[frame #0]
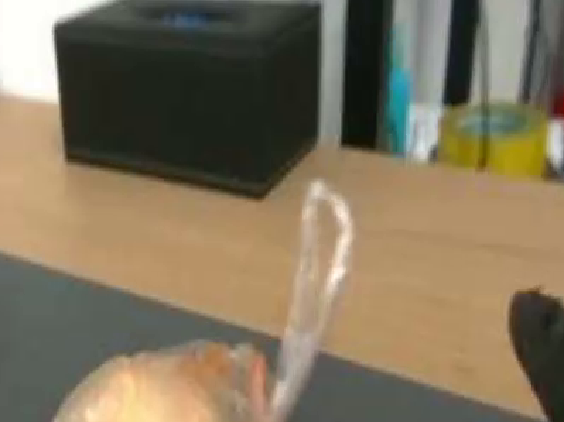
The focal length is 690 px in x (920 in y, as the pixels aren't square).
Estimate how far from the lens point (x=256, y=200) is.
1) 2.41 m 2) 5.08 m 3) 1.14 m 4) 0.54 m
4
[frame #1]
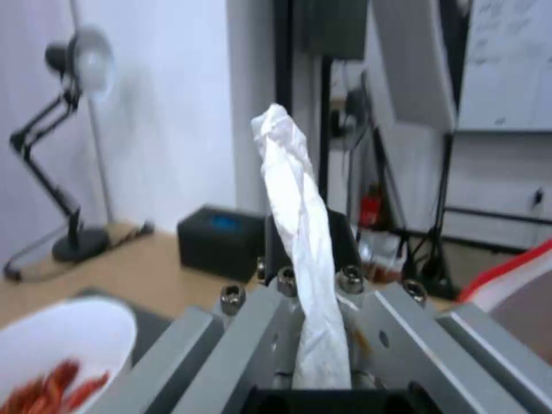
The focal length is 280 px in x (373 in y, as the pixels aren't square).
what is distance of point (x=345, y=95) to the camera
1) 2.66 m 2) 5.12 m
1
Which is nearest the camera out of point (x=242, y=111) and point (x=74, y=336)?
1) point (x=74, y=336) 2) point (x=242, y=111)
1
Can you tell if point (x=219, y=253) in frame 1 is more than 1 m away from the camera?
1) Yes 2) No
2
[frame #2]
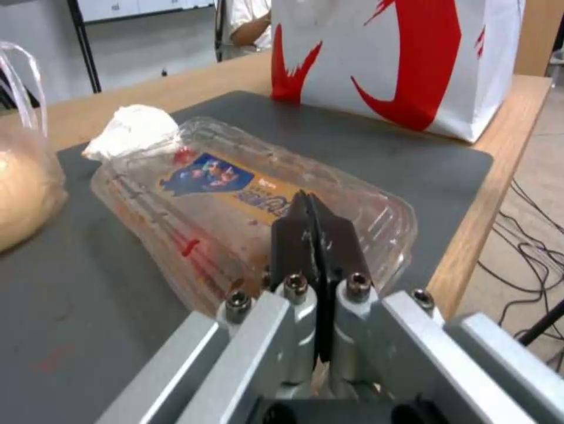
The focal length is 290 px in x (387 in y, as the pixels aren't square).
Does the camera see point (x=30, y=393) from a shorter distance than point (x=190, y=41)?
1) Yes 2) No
1
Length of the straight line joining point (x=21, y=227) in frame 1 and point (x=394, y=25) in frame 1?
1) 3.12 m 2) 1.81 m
2
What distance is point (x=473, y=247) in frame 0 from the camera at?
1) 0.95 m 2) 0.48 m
2
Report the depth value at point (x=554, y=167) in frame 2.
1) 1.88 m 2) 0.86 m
1
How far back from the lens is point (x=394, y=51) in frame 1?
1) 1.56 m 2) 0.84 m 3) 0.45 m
1
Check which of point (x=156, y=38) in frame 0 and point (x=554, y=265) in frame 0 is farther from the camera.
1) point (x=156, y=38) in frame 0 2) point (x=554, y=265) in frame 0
1
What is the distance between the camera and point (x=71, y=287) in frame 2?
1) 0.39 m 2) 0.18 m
2
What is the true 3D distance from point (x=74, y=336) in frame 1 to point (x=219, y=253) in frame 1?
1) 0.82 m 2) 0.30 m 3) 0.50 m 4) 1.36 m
2
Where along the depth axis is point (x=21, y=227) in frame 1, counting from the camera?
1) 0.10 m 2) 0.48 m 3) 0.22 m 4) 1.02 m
4
